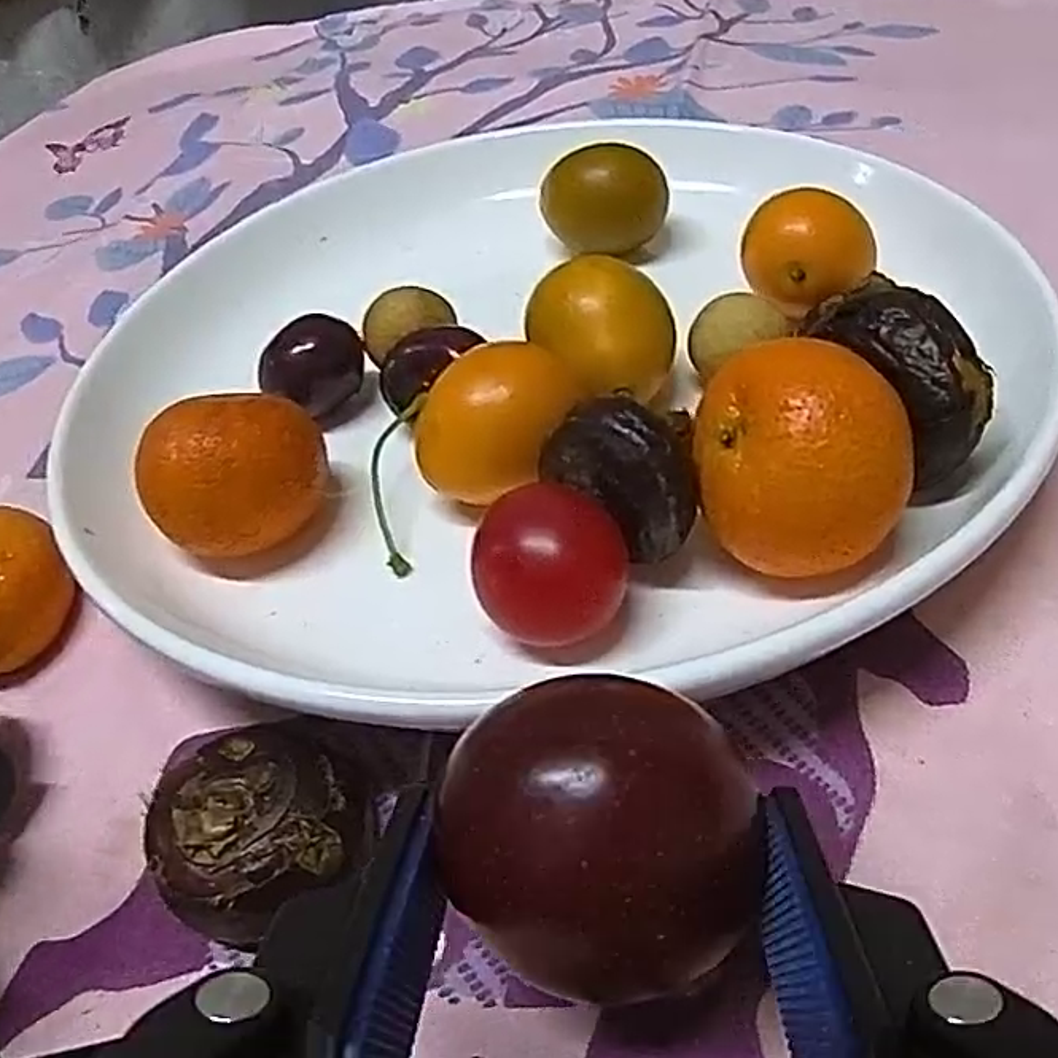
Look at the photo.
Question: Would the white plate at pixel (x=326, y=627) have to move rightward in the picture to reach its centre?
(1) yes
(2) no
Answer: 1

Question: If a sensor reports each object's distance from the lens in meters, which reading would be higher, the red cherry tomato at pixel (x=548, y=549) or the dark round fruit at pixel (x=600, y=850)?
(1) the red cherry tomato
(2) the dark round fruit
Answer: 1

Question: By the rule that equal-sized things look smaller with distance, which of two equal-sized objects at these positions would seem smallest, the red cherry tomato at pixel (x=548, y=549) or the dark round fruit at pixel (x=600, y=850)?
(1) the red cherry tomato
(2) the dark round fruit
Answer: 1

